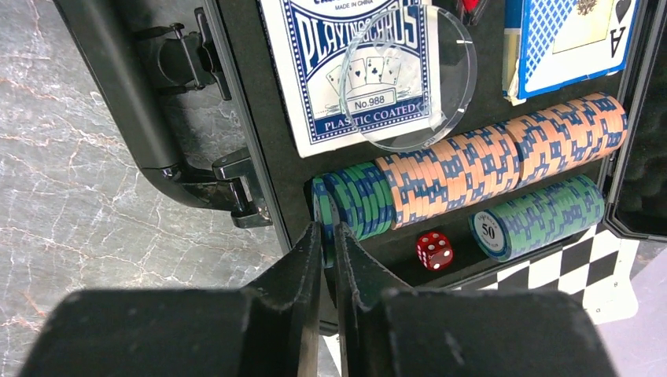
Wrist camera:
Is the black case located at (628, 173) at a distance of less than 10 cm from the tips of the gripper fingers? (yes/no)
no
